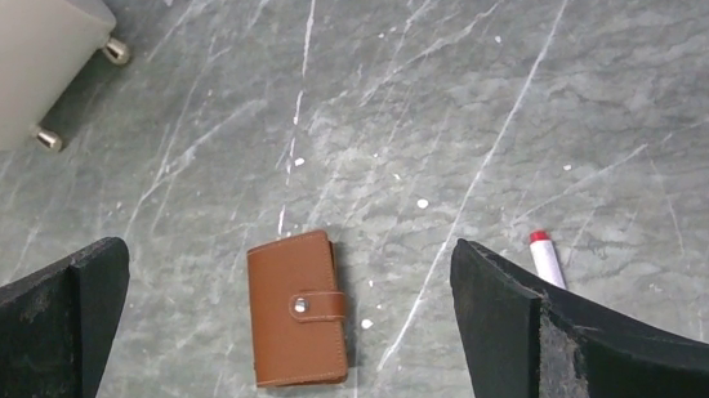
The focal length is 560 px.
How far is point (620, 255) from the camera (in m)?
0.34
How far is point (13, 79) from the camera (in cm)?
50.5
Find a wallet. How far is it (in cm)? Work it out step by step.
Pixel: (297, 299)
Opposite edges: (294, 237), (303, 384)
Span in the image = √((303 - 294)² + (384 - 237)²) = 147 px
Real span ≈ 10.5 cm
Depth = focal length × real span / span in the image = 560 × 10.5 / 147 = 40.0 cm
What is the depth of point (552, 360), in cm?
8.8
